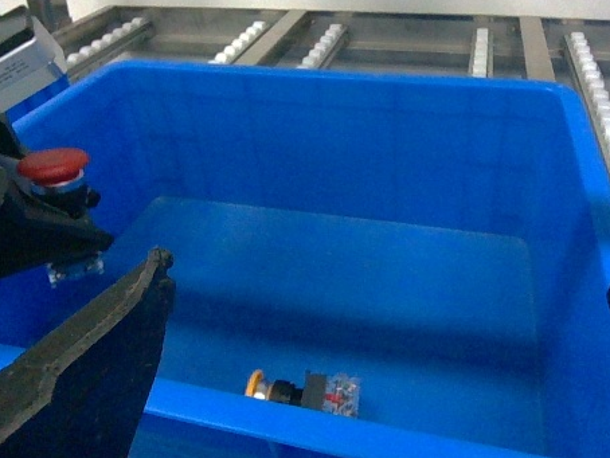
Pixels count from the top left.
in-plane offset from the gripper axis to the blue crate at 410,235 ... 5.4 cm to the right / 25.9 cm down
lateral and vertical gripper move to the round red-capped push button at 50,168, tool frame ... 16.6 cm to the left / 8.1 cm down
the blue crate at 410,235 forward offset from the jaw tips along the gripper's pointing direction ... 33.5 cm
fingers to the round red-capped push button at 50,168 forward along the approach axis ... 16.6 cm
